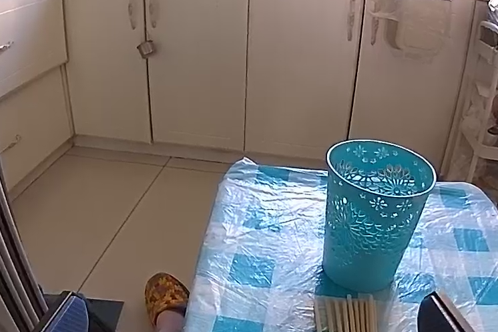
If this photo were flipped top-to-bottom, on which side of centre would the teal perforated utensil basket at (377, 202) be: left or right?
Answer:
Right.
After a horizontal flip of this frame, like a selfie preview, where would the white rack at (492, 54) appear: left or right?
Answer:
Left.
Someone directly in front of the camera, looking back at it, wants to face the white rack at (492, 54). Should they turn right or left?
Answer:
Left.
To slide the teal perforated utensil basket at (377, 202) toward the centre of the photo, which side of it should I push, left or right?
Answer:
Right.
